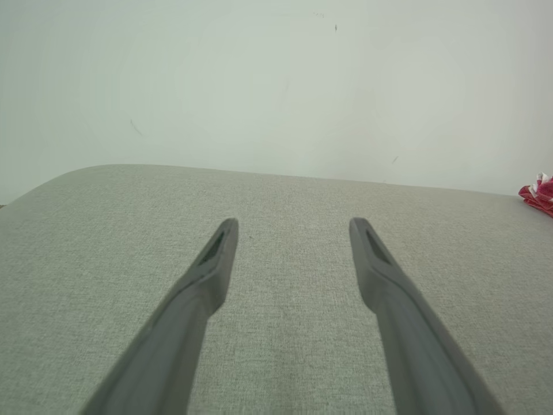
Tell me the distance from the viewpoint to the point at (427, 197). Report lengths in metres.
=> About 0.424 metres from the camera.
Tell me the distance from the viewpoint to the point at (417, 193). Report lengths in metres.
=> About 0.437 metres from the camera.
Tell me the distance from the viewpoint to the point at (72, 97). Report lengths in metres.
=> About 0.546 metres from the camera.
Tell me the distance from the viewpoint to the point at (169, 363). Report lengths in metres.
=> About 0.060 metres from the camera.
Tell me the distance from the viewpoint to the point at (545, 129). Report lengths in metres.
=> About 0.578 metres from the camera.
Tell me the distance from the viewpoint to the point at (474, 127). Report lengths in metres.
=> About 0.576 metres from the camera.
